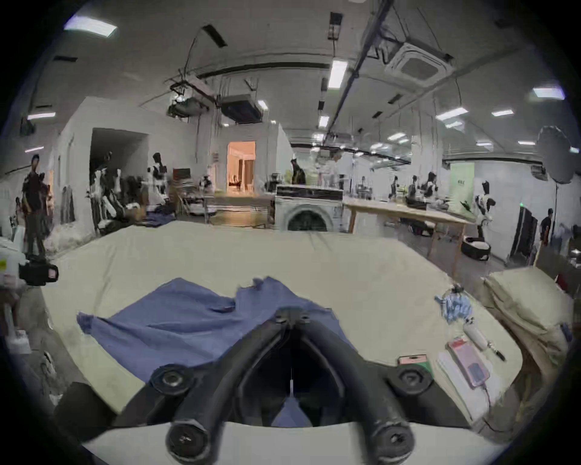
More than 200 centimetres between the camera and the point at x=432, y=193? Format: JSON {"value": true}
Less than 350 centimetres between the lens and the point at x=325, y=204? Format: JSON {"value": true}
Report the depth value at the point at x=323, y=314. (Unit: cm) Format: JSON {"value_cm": 38.0}
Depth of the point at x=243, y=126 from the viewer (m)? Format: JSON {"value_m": 5.615}
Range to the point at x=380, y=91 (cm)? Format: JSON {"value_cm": 481.8}
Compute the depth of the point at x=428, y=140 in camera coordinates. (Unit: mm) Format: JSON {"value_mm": 4348}
